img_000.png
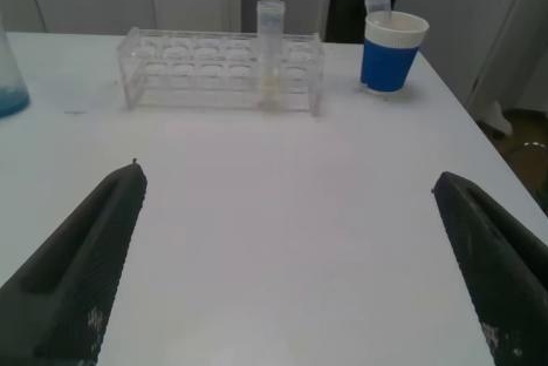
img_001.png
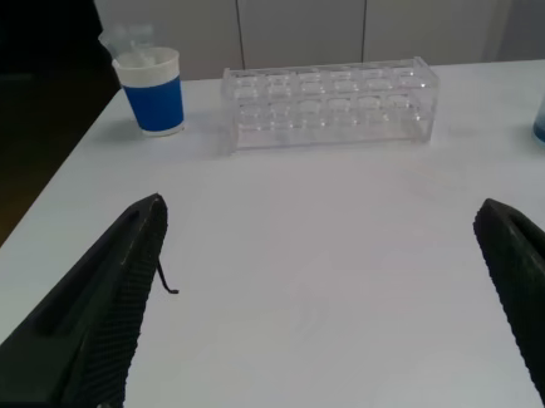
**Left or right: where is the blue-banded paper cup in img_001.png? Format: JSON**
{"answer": "left"}

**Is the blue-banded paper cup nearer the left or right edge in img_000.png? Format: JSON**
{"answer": "right"}

